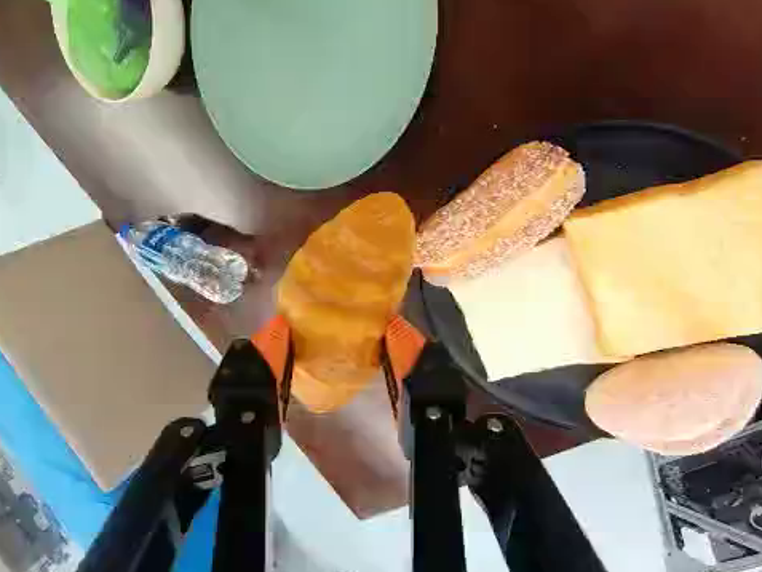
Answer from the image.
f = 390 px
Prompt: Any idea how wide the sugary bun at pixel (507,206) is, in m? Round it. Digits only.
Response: 0.06

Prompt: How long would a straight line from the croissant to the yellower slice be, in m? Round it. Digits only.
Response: 0.23

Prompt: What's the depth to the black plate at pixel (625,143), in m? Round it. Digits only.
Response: 0.26

